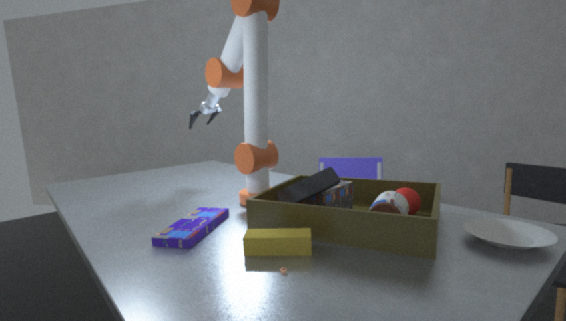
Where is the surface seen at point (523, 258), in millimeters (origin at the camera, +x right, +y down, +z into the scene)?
(424, 172, 565)

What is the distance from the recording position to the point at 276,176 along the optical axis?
4.443 feet

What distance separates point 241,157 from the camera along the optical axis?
0.946 m

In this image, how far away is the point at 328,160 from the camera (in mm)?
2186

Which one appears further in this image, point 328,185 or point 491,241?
point 328,185

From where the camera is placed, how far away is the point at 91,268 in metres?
0.613

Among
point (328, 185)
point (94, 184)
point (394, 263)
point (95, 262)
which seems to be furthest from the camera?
point (94, 184)

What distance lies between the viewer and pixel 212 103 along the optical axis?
3.572 feet

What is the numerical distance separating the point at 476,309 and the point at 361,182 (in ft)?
1.639

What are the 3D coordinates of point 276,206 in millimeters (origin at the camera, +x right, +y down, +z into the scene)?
(-14, 101, 707)

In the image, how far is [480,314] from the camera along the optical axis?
0.420m

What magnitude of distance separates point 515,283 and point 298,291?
0.331 meters

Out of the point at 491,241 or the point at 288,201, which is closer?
the point at 491,241

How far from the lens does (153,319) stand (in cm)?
43.7

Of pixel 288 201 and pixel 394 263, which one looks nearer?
pixel 394 263

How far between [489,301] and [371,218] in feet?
0.728

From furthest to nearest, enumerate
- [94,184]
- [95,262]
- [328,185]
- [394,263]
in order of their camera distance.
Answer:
[94,184]
[328,185]
[95,262]
[394,263]

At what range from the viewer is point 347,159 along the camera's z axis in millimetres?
2155

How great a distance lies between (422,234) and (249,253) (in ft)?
1.055

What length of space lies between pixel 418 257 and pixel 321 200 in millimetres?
253

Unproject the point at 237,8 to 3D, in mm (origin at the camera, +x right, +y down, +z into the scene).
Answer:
(-122, -410, 866)

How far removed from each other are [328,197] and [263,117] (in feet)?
1.030

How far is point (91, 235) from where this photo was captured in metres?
0.765
